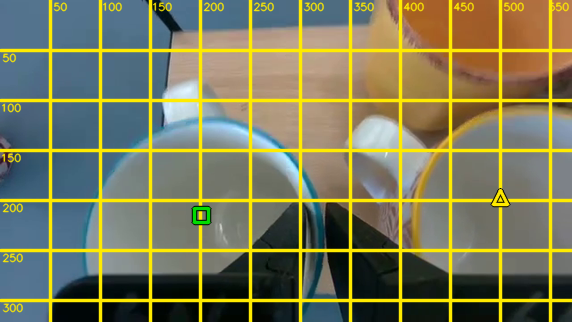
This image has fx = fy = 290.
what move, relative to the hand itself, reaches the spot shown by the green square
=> Left 0.052 metres, down 0.015 metres, forward 0.026 metres
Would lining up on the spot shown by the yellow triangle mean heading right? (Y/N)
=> Y
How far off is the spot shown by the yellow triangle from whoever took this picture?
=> Roughly 0.124 metres
